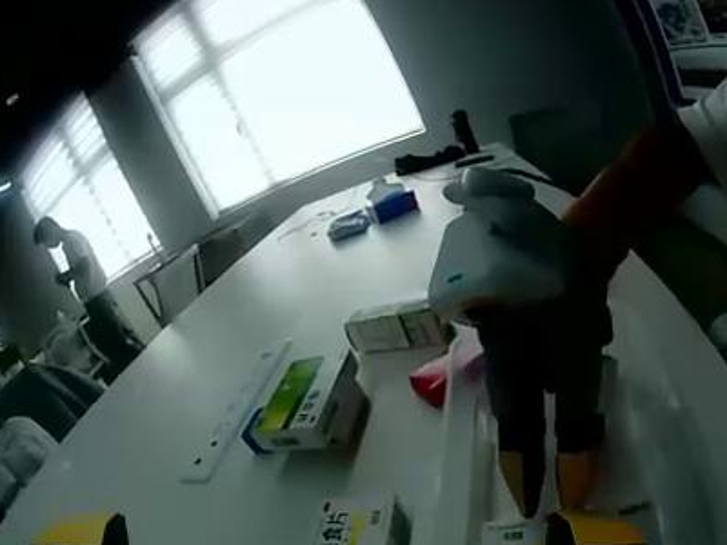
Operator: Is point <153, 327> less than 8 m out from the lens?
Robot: Yes.
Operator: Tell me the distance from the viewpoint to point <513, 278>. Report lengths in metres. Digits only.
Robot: 0.18
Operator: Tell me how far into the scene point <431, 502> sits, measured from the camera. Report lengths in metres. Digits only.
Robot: 0.26
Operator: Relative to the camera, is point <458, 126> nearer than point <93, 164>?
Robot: Yes.
